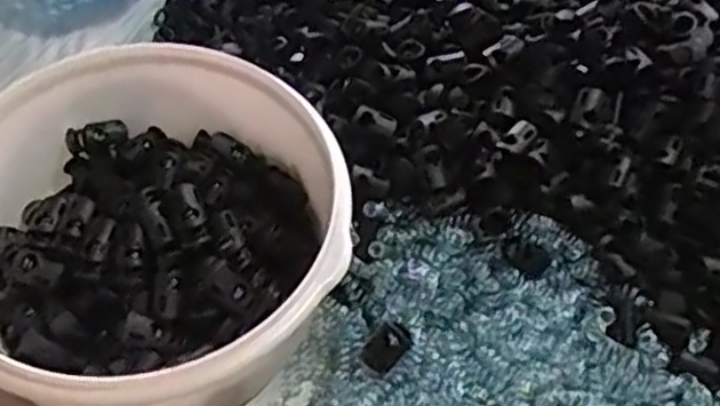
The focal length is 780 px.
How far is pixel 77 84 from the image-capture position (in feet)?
1.108

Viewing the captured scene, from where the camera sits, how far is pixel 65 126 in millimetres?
351

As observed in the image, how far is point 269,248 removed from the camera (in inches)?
12.97

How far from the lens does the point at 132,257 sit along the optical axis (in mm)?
314

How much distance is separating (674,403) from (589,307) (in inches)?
1.84

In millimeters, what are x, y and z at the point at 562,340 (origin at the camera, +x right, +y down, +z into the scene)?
(79, 54, 315)

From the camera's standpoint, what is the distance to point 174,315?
1.013ft

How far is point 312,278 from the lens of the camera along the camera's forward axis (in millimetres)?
279

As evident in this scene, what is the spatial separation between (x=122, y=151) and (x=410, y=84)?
5.44 inches

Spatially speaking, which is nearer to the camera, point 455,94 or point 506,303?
point 506,303

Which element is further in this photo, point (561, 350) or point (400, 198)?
point (400, 198)

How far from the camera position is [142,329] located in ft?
1.001

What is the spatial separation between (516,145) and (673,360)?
10.5 centimetres

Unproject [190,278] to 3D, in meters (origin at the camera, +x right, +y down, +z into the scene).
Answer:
(-0.068, 0.030, 0.312)

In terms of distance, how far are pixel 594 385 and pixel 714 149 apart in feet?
0.370

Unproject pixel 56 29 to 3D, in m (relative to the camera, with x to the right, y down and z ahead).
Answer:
(-0.181, -0.103, 0.454)

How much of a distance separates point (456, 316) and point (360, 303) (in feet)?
0.134

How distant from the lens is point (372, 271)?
33.9 centimetres

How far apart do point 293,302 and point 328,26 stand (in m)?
0.170

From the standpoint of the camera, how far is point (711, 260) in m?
0.324
